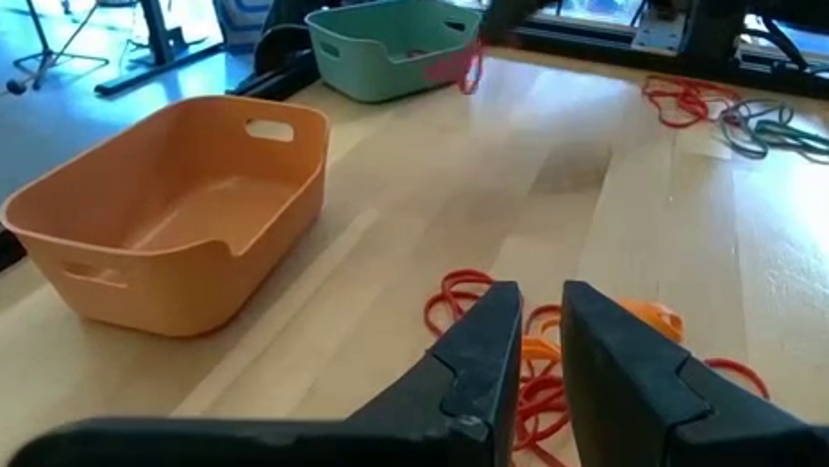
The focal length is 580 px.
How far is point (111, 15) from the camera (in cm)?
303.6
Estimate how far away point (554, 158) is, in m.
0.444
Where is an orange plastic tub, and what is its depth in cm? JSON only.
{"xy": [159, 222], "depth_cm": 33.6}
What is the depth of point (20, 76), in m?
2.456
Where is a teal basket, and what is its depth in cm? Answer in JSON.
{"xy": [377, 43], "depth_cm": 47.9}
